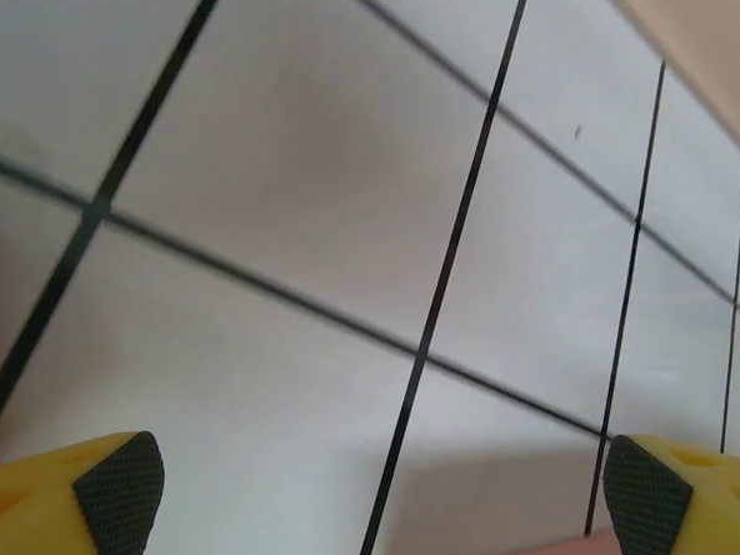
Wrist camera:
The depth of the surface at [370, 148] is 15.6 cm.
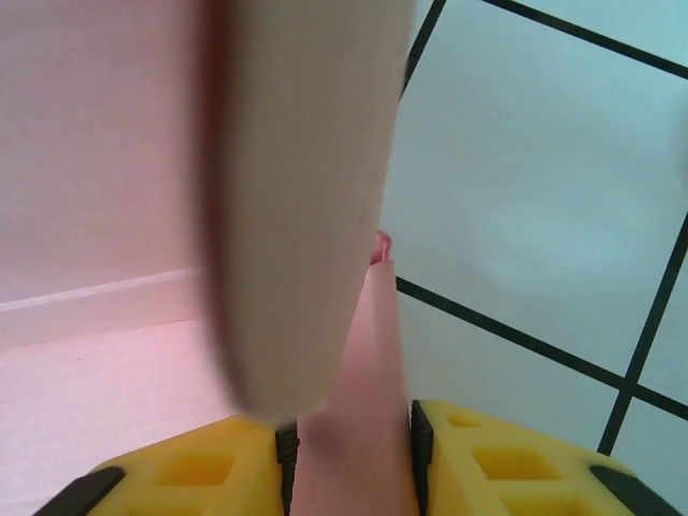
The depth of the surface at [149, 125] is 14.0 cm.
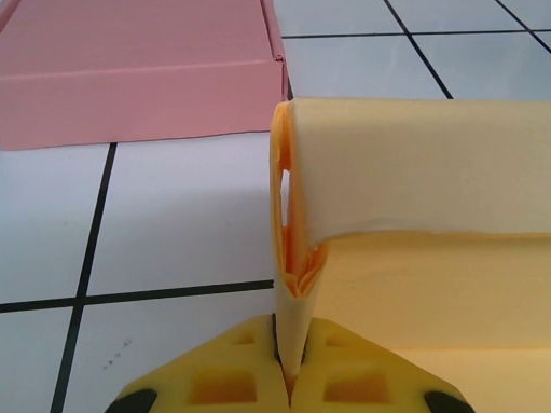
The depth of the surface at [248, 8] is 24.2 cm.
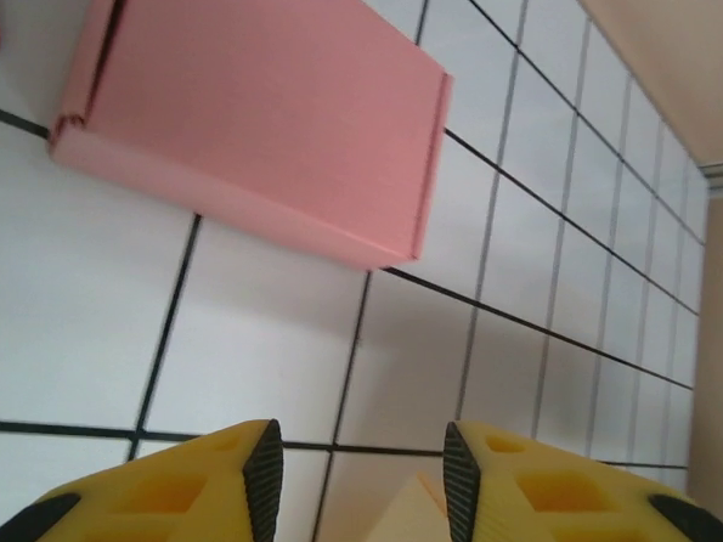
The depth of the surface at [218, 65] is 16.5 cm.
